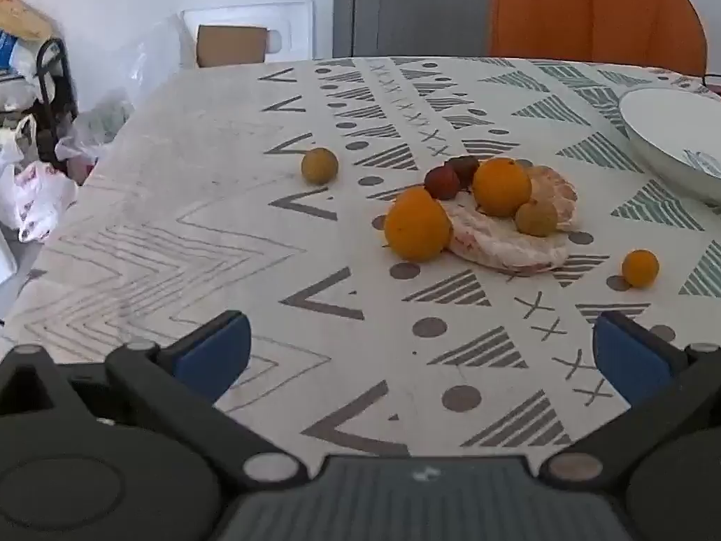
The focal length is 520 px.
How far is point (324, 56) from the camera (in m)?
1.764
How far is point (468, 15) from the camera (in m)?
1.805
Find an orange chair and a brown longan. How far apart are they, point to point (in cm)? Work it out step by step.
Orange chair: pixel (594, 5), depth ≈ 91.5 cm
Brown longan: pixel (536, 216), depth ≈ 32.8 cm
Difference across the image ≈ 45.0 cm
Depth difference = 91.5 − 32.8 = 58.7 cm
Total distance = √(difference across the image² + depth difference²) = √(45.0² + 58.7²) = 74.0 cm
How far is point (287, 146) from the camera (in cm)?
41.1
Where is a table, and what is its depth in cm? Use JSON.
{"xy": [220, 215], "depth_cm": 32.6}
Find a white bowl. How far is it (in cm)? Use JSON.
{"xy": [713, 146], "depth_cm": 47.2}
